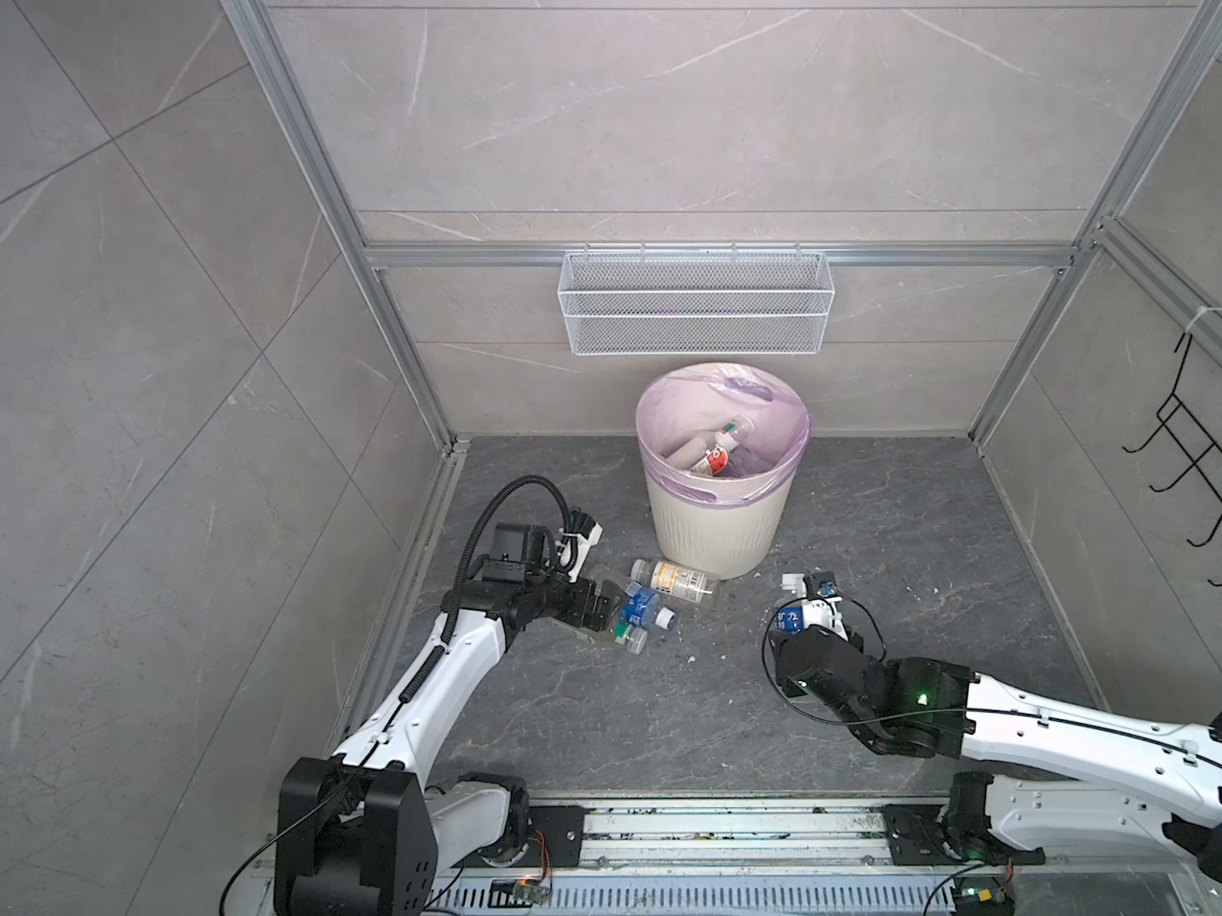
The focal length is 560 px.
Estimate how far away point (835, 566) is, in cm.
102.3
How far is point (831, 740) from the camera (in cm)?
83.2
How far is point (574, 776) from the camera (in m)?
0.803
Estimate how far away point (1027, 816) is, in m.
0.595
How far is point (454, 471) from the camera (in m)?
1.196
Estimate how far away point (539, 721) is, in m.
0.854
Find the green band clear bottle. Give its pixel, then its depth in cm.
(635, 640), 88.5 cm
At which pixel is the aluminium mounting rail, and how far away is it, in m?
(816, 834), 0.765 m
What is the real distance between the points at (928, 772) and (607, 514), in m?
0.685
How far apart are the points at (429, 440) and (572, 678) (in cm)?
64.9
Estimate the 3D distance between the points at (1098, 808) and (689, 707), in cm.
51.2
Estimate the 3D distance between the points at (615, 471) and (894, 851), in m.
0.789
